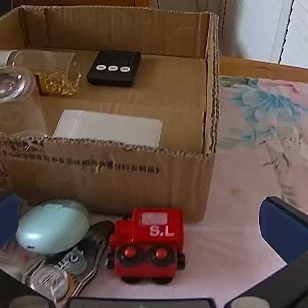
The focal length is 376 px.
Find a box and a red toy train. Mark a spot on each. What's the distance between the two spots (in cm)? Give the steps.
Box: pixel (103, 168), depth ≈ 25.3 cm
Red toy train: pixel (151, 243), depth ≈ 24.3 cm
Difference across the image ≈ 6.0 cm
Depth difference = 25.3 - 24.3 = 1.0 cm
Straight-line distance = sqrt(difference across the image^2 + depth difference^2) = sqrt(6.0^2 + 1.0^2) = 6.1 cm
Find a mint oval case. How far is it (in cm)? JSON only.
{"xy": [53, 226], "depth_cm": 24.4}
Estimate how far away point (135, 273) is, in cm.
23.7
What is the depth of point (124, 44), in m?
0.467
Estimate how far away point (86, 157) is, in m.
0.249
